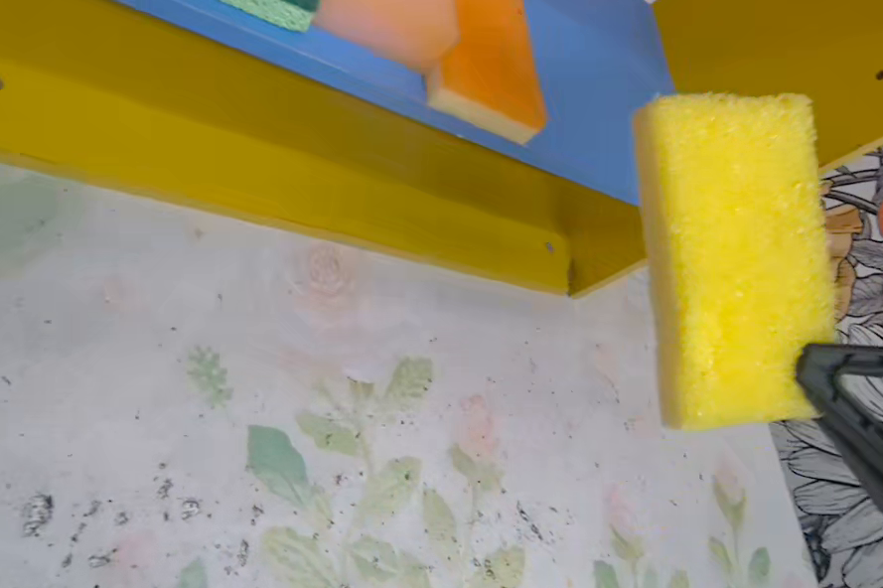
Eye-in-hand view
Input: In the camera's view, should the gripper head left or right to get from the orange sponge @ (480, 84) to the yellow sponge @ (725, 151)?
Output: Right
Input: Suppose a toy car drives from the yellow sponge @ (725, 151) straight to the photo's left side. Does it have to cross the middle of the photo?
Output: Yes
